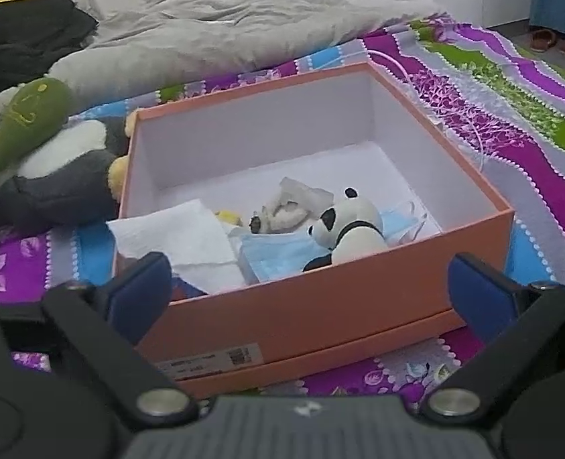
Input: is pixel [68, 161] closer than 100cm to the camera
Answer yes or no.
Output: Yes
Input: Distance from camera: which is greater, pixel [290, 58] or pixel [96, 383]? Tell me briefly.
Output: Pixel [290, 58] is more distant.
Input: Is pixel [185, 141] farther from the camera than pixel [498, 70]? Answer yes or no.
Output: No
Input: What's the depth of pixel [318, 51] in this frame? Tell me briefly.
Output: It's about 88.7cm away.
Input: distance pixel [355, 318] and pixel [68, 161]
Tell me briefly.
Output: It's about 38.7cm.
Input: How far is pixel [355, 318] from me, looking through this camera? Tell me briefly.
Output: Maybe 37.4cm.
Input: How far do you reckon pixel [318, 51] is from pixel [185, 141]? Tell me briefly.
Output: ~39.6cm
